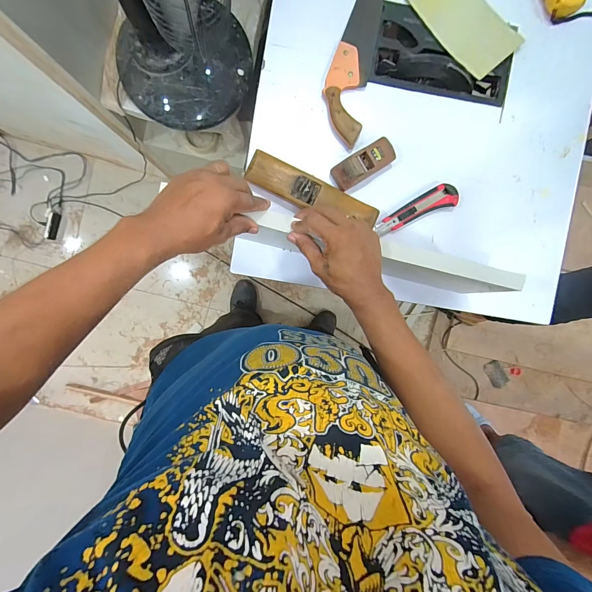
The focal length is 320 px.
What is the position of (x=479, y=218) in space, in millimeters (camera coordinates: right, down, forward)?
(361, -153, 633)

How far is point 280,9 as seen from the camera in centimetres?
56.1

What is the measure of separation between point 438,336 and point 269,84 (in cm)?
121.5

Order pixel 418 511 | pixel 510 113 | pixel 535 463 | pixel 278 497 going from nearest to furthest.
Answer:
pixel 278 497, pixel 418 511, pixel 510 113, pixel 535 463

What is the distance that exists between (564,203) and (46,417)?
2.006m

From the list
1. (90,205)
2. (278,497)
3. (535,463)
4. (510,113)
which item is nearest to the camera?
(278,497)

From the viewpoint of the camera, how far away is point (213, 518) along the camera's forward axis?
0.542ft

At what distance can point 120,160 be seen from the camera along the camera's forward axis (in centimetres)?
130.8

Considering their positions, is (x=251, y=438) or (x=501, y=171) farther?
(x=501, y=171)

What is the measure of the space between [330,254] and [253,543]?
0.291 metres

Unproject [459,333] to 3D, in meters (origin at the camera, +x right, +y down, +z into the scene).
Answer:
(0.711, 0.161, 1.402)

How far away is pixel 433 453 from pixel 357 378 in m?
0.089

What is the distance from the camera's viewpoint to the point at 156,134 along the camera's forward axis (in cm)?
96.3

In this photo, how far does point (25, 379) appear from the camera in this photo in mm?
281

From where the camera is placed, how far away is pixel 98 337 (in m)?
1.402

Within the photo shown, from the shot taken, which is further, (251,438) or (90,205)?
(90,205)

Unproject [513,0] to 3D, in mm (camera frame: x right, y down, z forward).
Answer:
(387, -525, 569)

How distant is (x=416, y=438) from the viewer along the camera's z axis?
0.931 feet

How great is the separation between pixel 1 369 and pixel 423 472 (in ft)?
1.125

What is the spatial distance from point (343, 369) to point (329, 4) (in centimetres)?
62.9

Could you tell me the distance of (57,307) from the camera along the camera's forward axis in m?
0.291

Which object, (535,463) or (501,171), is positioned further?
(535,463)

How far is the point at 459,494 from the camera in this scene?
23.3 centimetres
